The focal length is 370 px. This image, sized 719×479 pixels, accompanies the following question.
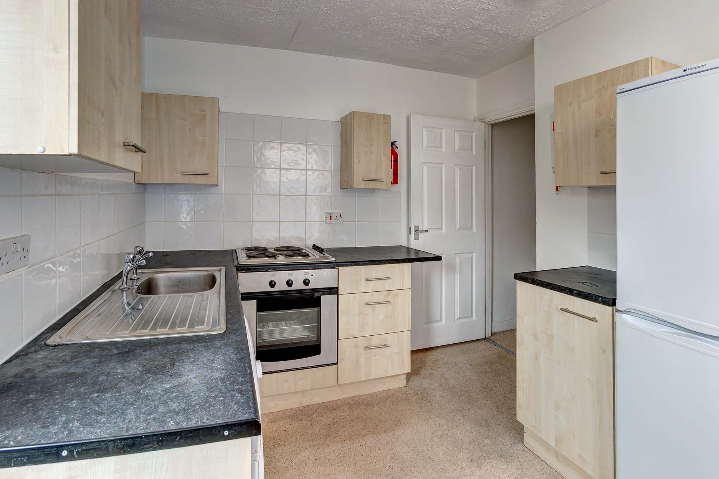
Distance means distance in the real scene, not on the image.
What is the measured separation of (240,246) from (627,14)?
2.84m

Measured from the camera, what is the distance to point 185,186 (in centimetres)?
266

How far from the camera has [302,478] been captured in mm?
1774

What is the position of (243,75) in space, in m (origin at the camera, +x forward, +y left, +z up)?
(2.79, 0.87, 1.23)

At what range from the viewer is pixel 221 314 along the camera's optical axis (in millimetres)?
1252

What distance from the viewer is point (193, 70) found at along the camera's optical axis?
268cm

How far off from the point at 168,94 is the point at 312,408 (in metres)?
2.20

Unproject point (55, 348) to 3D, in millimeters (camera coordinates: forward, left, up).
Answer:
(958, 781, -281)

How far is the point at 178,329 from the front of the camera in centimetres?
112

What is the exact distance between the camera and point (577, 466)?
1.72 meters

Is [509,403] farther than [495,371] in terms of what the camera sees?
No

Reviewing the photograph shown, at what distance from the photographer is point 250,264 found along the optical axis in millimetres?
2193

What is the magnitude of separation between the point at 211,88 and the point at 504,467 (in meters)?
3.00

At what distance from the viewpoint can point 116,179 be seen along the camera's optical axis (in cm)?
180

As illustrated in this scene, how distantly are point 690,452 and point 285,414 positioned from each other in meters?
1.95

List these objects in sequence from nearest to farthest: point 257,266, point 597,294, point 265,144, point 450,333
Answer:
point 597,294, point 257,266, point 265,144, point 450,333

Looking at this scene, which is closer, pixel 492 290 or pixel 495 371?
pixel 495 371

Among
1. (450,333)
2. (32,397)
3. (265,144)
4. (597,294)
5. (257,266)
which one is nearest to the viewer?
(32,397)

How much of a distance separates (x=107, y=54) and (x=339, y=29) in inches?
79.9

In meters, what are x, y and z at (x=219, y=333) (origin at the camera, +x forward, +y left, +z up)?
(1.09, 0.41, -0.28)

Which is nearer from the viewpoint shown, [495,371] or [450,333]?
[495,371]

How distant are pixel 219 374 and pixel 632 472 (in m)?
1.59

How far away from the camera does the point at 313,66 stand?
2969 mm
